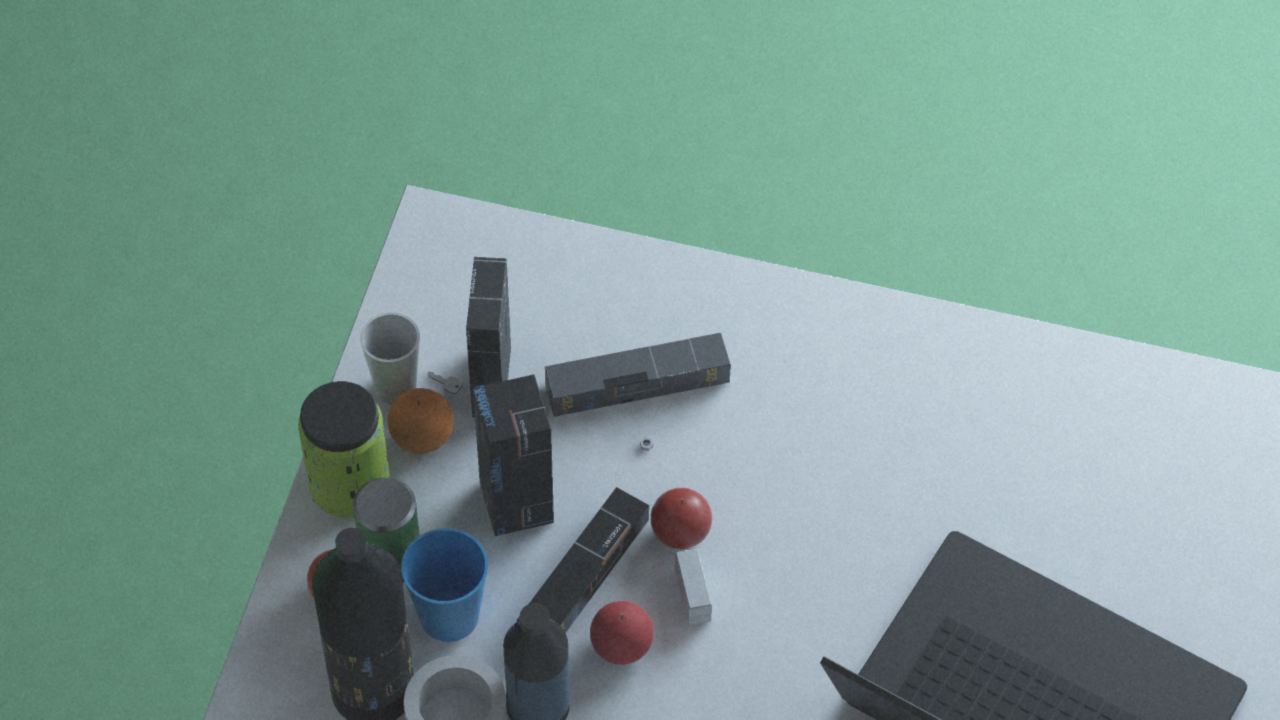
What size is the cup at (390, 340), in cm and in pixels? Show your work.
Actual span ≈ 8.9 cm
Edge pixels: (382, 313), (406, 390)
Span in pixels = sqrt((406 - 382)^2 + (390 - 313)^2) = 81 px
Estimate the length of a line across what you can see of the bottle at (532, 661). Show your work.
Actual span ≈ 6.4 cm
Edge pixels: (504, 662), (568, 660)
Span in pixels = sqrt((568 - 504)^2 + (662 - 660)^2) = 64 px
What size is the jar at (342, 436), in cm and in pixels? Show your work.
Actual span ≈ 13.1 cm
Edge pixels: (333, 382), (353, 499)
Span in pixels = sqrt((353 - 333)^2 + (499 - 382)^2) = 119 px
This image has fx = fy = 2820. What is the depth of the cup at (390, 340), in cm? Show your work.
Distance = focal length * actual span / span in pixels = 2820 * 8.9 / 81 = 309.9 cm
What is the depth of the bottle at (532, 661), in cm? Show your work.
Distance = focal length * actual span / span in pixels = 2820 * 6.4 / 64 = 282.0 cm
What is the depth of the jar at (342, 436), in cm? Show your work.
Distance = focal length * actual span / span in pixels = 2820 * 13.1 / 119 = 310.4 cm
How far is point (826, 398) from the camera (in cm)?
315.9
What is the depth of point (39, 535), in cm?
397.2
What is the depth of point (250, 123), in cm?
438.1
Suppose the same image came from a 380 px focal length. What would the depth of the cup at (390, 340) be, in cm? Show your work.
Distance = focal length * actual span / span in pixels = 380 * 8.9 / 81 = 41.8 cm
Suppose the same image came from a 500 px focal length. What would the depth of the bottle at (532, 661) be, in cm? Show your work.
Distance = focal length * actual span / span in pixels = 500 * 6.4 / 64 = 50.0 cm
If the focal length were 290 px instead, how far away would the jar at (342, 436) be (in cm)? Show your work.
Distance = focal length * actual span / span in pixels = 290 * 13.1 / 119 = 31.9 cm
